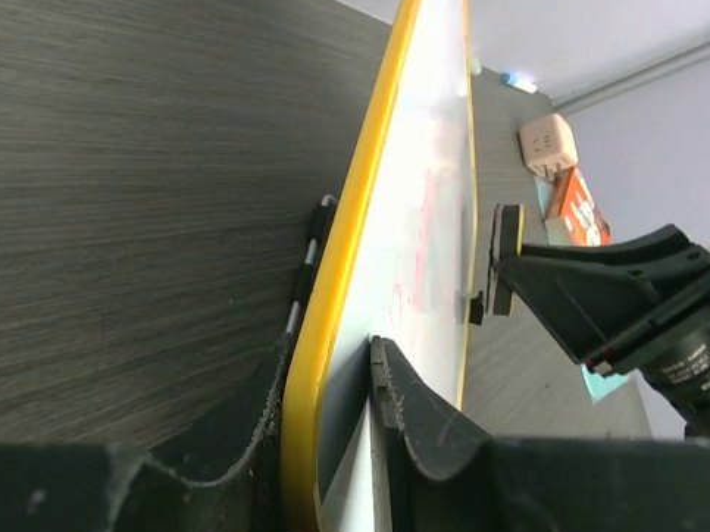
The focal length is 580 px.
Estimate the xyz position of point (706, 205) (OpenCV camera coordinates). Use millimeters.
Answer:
(549, -95, 904)

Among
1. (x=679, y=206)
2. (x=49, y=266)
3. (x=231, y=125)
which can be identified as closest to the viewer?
(x=49, y=266)

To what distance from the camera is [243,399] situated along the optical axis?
10.0cm

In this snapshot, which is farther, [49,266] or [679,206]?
[679,206]

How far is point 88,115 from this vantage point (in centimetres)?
25.9

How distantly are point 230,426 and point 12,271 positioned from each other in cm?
17.2

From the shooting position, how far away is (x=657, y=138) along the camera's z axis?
3.056 feet

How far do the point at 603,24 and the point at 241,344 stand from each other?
618mm

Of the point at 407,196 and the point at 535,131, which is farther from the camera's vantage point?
the point at 535,131

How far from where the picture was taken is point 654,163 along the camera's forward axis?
93.8 centimetres

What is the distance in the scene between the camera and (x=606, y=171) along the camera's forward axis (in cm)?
97.9

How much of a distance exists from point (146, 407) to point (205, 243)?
8.9cm

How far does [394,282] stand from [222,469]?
11.4 cm

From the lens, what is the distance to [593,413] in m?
0.732

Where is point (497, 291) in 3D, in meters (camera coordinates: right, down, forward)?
(0.092, 0.017, 0.373)

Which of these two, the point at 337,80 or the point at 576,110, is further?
the point at 576,110

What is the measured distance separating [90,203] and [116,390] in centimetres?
8.1

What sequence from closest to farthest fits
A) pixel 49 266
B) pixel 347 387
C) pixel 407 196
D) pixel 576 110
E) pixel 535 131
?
pixel 347 387, pixel 407 196, pixel 49 266, pixel 535 131, pixel 576 110

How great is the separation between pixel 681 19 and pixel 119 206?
0.760 meters

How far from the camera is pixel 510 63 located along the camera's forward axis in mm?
747

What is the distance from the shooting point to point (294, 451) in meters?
0.106

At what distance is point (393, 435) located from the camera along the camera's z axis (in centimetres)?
8.6

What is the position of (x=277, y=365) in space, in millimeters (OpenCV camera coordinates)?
(-16, 21, 121)
